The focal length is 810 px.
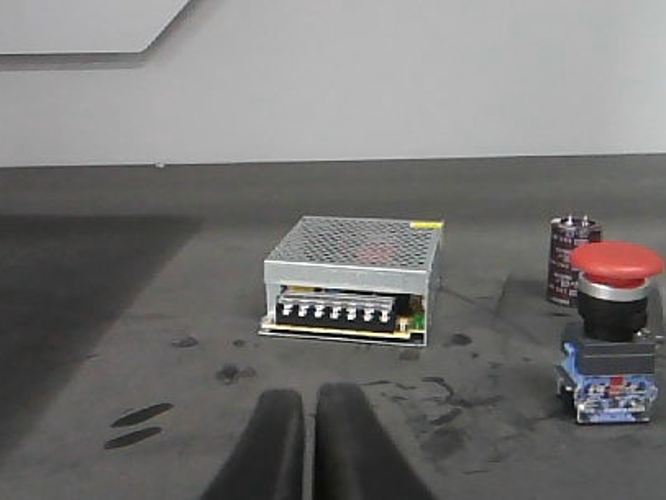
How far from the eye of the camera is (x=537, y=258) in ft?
1.985

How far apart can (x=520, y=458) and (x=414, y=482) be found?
0.275 m

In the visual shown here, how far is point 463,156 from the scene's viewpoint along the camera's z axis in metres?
0.984

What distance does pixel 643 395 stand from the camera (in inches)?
14.52

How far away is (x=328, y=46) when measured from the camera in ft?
3.058

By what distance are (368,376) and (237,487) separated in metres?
0.336

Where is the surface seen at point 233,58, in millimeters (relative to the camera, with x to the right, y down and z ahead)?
(-115, -223, 932)

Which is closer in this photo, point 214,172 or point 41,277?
point 41,277

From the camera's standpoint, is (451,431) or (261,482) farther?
(451,431)

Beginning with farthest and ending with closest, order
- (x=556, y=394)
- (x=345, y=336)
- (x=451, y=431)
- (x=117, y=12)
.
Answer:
(x=117, y=12) > (x=345, y=336) > (x=556, y=394) > (x=451, y=431)

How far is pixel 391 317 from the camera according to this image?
45.1cm

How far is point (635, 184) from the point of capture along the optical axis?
0.828 meters

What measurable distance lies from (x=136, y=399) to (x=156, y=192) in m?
0.454

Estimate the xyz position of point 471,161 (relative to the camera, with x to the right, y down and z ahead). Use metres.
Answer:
(0.162, -0.104, 0.953)

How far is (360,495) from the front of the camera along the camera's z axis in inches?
3.26

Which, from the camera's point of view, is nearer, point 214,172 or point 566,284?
point 566,284

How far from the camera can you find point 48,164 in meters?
0.965

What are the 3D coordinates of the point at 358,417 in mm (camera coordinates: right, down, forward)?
(3, 21, 102)

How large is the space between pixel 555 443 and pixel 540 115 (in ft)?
2.226

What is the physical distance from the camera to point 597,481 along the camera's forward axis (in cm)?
33.0

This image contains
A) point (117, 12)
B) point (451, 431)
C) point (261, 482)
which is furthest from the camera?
point (117, 12)

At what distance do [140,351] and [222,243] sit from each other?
0.678 feet

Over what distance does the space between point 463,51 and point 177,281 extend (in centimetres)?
52.4
